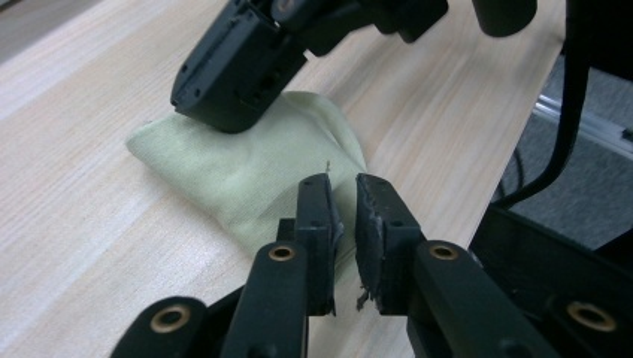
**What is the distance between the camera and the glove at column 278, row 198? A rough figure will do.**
The camera can't see the glove from here.

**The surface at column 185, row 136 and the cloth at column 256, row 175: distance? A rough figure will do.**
1 in

